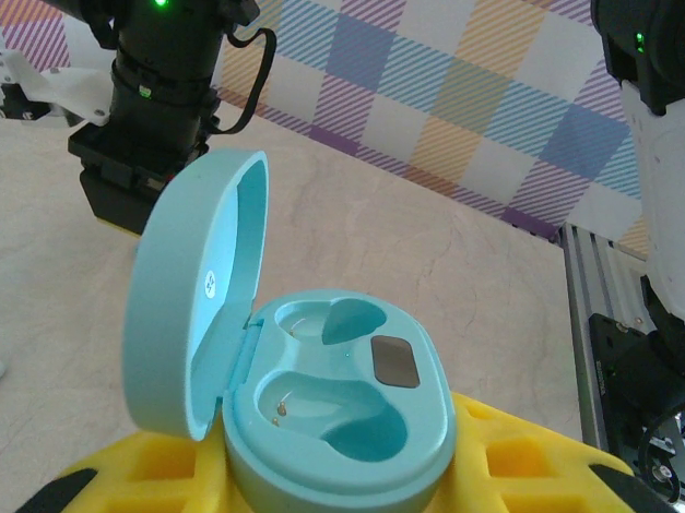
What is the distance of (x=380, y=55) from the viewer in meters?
0.634

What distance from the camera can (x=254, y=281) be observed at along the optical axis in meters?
0.101

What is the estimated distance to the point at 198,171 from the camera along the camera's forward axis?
0.214 feet

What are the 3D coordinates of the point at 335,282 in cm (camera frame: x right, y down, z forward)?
(-0.7, 2.6, 44.0)

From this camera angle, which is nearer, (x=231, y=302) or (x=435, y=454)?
(x=435, y=454)

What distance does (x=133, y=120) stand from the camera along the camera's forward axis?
0.269 metres

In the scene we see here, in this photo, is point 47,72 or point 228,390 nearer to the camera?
point 228,390

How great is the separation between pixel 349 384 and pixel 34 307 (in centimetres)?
34.9

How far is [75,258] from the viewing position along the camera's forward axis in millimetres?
372

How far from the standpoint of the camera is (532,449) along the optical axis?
2.58 inches

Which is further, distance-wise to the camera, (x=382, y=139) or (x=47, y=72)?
(x=382, y=139)

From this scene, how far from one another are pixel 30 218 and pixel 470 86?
0.566 metres

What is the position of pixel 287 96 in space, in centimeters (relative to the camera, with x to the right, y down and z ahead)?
(-9.1, -26.7, 71.5)

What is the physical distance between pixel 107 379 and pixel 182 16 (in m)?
0.243

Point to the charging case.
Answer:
[354, 454]

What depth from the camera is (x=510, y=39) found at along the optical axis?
57.2cm

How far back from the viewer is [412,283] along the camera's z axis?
0.471 m

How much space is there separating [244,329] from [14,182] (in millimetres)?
457
